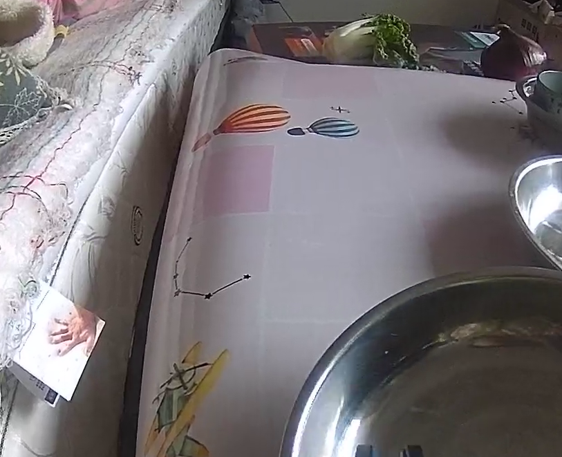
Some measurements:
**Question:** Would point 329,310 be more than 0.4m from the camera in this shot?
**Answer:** no

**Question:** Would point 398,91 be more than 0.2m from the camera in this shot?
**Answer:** yes

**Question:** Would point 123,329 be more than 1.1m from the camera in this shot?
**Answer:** no

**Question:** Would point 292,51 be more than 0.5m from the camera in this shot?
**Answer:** yes

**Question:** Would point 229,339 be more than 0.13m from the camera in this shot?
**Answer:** yes

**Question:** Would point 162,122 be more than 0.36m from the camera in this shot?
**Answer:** yes

